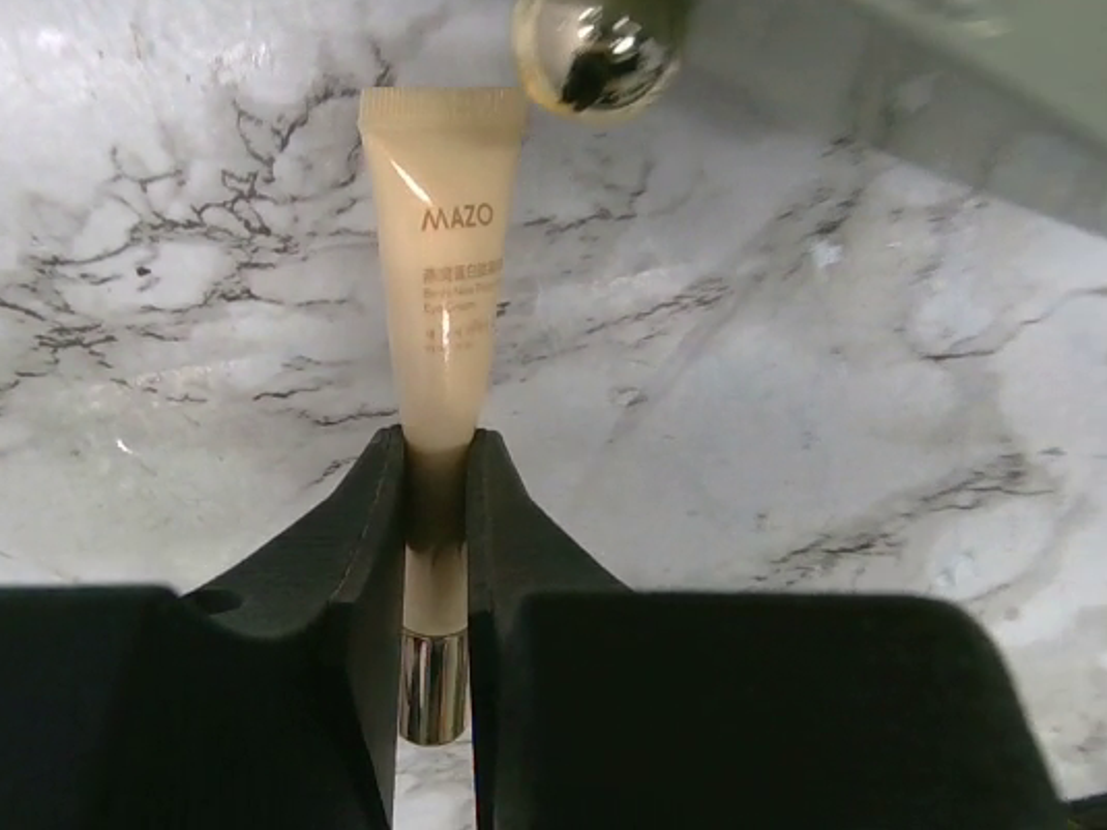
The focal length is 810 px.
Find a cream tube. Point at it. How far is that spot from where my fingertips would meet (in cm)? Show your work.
Where the fingertips would meet: pixel (441, 448), depth ≈ 14.9 cm
Cream tube: pixel (441, 147), depth ≈ 12.1 cm
Ahead = object depth - fingertip depth = 12.1 - 14.9 = -2.8 cm
Right of the fingertips ≈ 0.1 cm
Down from the fingertips ≈ -4.8 cm
Total distance = sqrt(ahead^2 + right^2 + down^2) = sqrt((-2.8)^2 + 0.1^2 + (-4.8)^2) = 5.6 cm
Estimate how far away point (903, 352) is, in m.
0.186
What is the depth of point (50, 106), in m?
0.149
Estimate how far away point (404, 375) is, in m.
0.133
